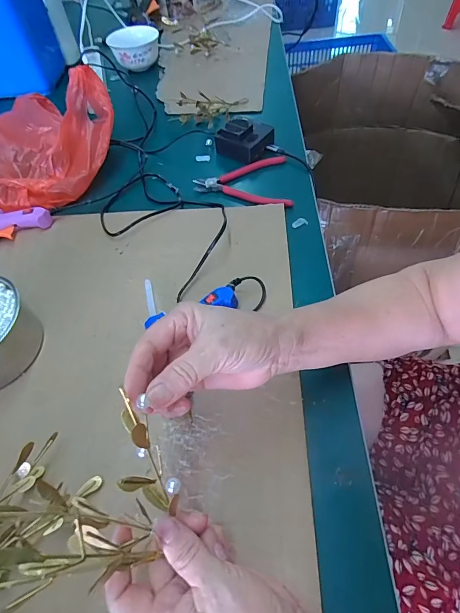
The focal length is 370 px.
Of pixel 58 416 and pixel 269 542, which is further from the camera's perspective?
pixel 58 416

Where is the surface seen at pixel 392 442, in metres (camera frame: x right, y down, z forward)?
(0.196, 0.164, 0.446)

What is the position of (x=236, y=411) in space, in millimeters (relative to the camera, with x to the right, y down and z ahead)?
(7, 103, 362)

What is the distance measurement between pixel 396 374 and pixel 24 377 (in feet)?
1.46

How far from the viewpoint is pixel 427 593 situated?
1.209 ft

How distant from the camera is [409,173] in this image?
1055 millimetres

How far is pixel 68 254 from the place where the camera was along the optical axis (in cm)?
51.1

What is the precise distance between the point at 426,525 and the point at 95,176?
0.64 metres

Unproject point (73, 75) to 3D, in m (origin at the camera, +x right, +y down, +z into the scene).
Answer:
(-0.228, -0.336, 0.520)

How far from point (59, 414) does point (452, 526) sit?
1.397 feet

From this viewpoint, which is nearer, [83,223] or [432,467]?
[432,467]

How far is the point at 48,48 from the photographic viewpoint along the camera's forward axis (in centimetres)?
82.5

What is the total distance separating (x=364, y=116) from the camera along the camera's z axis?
94.8 cm

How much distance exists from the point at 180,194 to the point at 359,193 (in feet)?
2.60

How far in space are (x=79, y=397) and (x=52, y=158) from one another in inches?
14.46

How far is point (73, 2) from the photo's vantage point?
3.856 feet

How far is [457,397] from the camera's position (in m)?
0.44

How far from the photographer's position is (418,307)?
1.116 ft

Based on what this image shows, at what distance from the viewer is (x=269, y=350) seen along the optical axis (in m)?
0.27

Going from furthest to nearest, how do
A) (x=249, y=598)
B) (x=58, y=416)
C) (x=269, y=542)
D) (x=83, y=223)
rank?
1. (x=83, y=223)
2. (x=58, y=416)
3. (x=269, y=542)
4. (x=249, y=598)

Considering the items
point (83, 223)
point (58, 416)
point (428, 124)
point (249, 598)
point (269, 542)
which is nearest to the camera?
point (249, 598)

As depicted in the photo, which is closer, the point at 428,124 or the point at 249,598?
the point at 249,598

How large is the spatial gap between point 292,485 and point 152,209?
416mm
